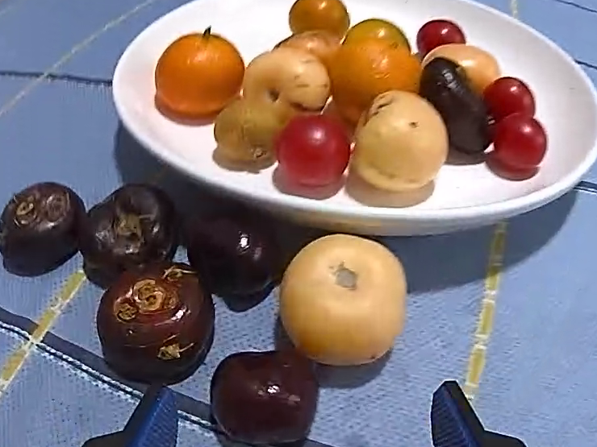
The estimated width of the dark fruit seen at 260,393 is 3.1 cm.
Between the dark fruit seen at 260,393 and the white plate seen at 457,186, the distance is 13.0 cm.
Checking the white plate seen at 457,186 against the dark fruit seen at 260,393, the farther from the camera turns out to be the white plate.
